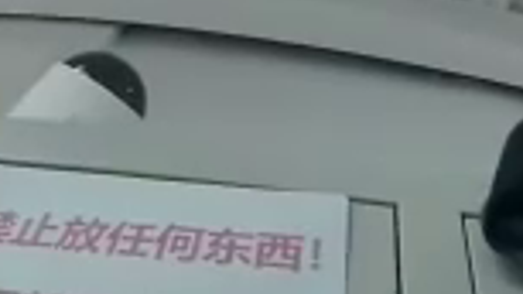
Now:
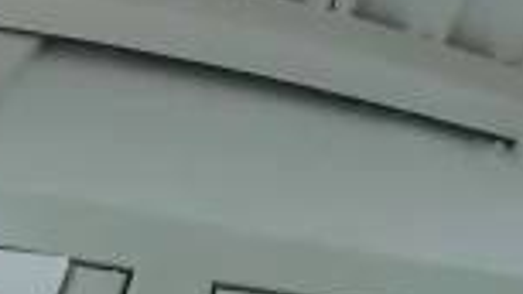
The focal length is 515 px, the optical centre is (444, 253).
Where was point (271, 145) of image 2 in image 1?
[354, 116]
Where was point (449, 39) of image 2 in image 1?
[512, 5]
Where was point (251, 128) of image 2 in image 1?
[333, 100]
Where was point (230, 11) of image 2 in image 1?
out of view
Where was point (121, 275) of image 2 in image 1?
[390, 208]
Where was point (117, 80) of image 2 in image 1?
[199, 62]
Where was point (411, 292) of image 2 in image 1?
out of view
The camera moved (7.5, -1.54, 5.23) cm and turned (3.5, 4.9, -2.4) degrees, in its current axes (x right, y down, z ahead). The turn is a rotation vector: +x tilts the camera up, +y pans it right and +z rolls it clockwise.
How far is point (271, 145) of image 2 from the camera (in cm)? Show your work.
Match in image 1: (354, 116)
Lens distortion: too large to triangulate
Estimated depth ~ 93.7 cm
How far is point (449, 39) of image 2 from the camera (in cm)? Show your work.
Match in image 1: (512, 5)
Lens distortion: too large to triangulate
Estimated depth ~ 122.4 cm
